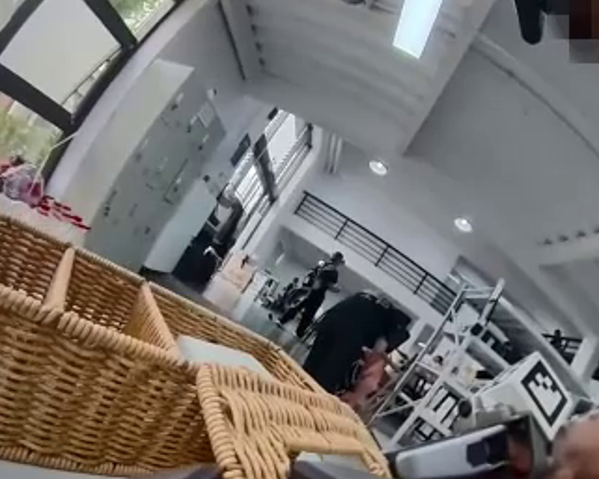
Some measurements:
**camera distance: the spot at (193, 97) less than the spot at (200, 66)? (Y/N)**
Y

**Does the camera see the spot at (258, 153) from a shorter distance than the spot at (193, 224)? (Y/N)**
N

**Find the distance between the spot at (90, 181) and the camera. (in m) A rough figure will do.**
1.8

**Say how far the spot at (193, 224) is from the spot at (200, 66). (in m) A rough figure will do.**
1.6

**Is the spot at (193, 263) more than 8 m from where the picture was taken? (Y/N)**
N

